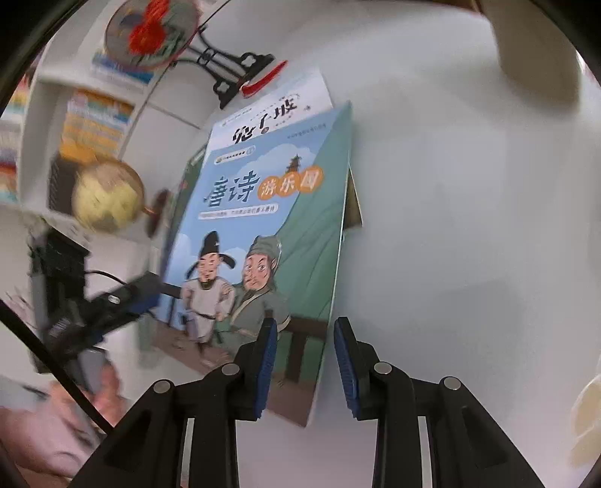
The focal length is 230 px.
Q: How far away from the viewer does the spot at <157, 415> sit? Roughly is fine.
A: 5 cm
Q: Distance of the spot at <409, 233> from the lens? Roughly is fine.
A: 11 cm
Q: Along the viewing direction, how far away is the spot at <116, 220>? Roughly is fine.
A: 39 cm
Q: Of the spot at <214, 190> and the spot at <332, 426>, which sits deeper in the scene?
A: the spot at <214, 190>
Q: For my depth test, please say which of the spot at <483, 299> and the spot at <447, 405> is the farther object.
A: the spot at <483, 299>
